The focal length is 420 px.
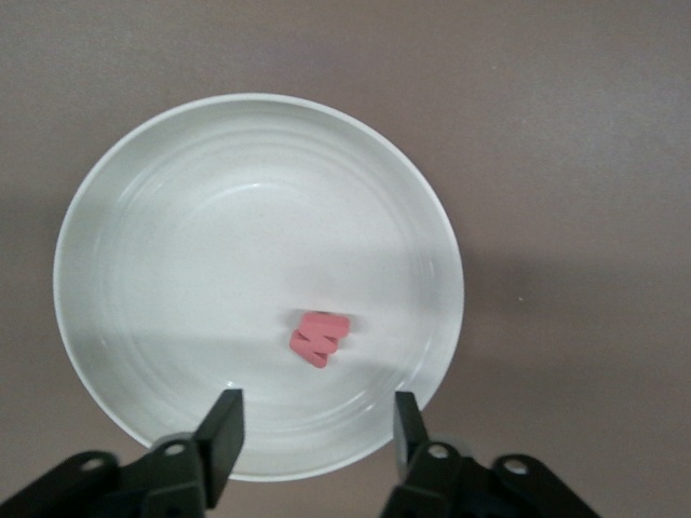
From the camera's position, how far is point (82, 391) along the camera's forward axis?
0.237m

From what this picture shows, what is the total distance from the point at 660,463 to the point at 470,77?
0.263m

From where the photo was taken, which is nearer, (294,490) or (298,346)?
(298,346)

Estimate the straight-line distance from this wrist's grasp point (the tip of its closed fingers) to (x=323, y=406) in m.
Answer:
0.076

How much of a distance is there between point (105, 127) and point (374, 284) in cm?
15.8

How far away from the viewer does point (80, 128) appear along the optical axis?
20.7 centimetres

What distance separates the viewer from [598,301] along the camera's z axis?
0.775ft

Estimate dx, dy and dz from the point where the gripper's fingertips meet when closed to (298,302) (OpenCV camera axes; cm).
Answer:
(-1.6, -3.7, 6.2)

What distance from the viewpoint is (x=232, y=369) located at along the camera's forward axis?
232 mm

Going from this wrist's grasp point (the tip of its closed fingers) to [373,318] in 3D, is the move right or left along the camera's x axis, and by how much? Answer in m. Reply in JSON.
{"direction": "right", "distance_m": 0.024}

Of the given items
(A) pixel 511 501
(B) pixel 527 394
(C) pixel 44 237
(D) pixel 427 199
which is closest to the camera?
(A) pixel 511 501

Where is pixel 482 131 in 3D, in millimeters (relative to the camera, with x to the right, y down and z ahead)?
(69, -67, 214)

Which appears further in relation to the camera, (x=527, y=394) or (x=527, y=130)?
(x=527, y=394)

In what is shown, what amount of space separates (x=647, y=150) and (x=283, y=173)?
0.629 feet

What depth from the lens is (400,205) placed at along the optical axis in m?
0.206

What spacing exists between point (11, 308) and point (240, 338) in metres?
0.125

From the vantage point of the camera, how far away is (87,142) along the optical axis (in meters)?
0.208

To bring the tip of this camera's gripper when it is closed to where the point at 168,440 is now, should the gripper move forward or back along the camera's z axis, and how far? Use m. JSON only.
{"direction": "back", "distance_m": 0.045}

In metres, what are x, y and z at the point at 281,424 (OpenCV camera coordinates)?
(-0.038, 0.093, 0.236)

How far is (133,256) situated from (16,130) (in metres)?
0.083

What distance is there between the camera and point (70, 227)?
0.192 m

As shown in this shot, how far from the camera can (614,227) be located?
22.7 cm

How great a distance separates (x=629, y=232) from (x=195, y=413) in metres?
0.261

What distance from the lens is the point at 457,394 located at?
0.805 feet

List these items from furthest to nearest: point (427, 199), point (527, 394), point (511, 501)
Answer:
point (527, 394), point (427, 199), point (511, 501)

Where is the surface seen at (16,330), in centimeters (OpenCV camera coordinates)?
(-18.2, 3.9, 22.8)

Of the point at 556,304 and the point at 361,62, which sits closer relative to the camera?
the point at 361,62
